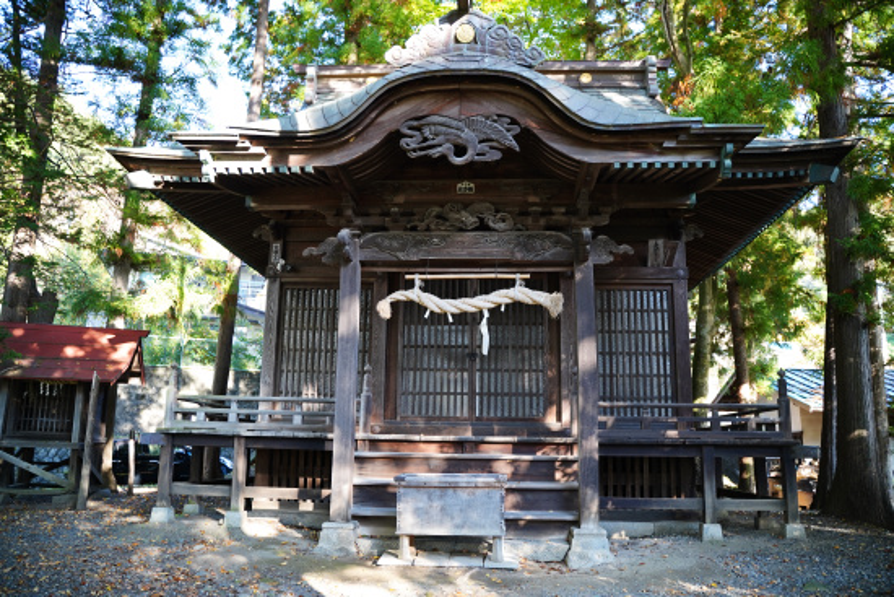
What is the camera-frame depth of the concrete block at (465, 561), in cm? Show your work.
Edge pixels: (450, 559), (484, 560)
Real size across the view ≈ 37.0 cm
Apparent size = √((484 − 450)² + (560 − 559)²) = 34 px
Focal length ≈ 650 px
Distance = focal length × real size / apparent size = 650 × 37.0 / 34 = 707.4 cm
